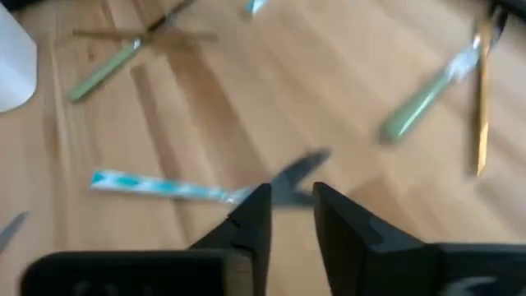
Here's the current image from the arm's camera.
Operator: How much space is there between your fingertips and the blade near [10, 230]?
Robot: Approximately 26.8 cm
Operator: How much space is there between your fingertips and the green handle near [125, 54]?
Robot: Approximately 31.4 cm
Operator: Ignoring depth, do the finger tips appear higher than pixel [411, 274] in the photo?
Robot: Yes
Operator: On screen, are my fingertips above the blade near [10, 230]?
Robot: Yes
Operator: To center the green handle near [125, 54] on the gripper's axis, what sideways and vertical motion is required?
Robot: Left: 18.6 cm, up: 4.9 cm
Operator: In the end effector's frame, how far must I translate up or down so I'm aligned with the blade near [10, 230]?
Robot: Down: 9.2 cm
